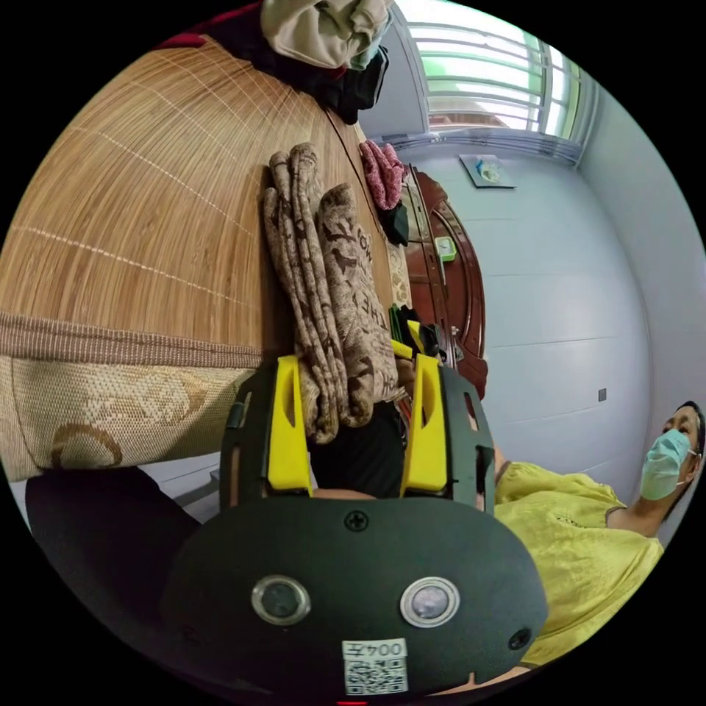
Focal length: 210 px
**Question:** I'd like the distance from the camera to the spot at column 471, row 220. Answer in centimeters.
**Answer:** ~210 cm

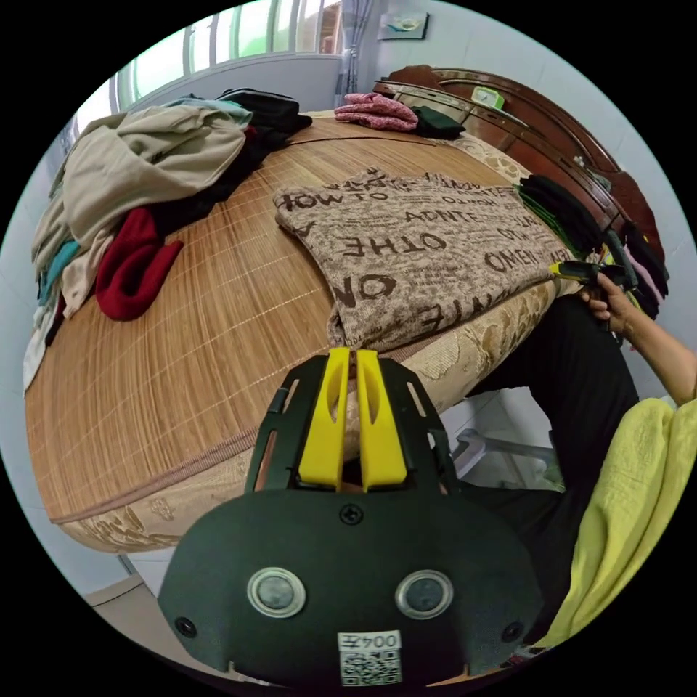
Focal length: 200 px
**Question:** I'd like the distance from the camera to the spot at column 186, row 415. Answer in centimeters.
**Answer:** ~21 cm

